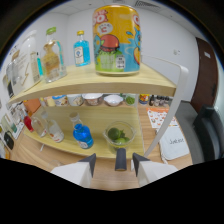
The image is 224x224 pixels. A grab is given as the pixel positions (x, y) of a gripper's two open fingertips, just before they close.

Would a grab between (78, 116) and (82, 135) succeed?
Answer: Yes

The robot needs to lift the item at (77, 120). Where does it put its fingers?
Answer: [[63, 130], [93, 124]]

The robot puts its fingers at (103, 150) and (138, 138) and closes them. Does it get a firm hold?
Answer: Yes

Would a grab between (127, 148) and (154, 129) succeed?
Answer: No

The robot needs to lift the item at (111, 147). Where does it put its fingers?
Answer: [[98, 142], [135, 151]]

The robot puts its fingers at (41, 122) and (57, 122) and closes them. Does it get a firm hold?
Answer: Yes

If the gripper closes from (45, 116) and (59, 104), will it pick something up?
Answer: No

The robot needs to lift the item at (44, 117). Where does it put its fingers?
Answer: [[39, 126], [59, 119]]

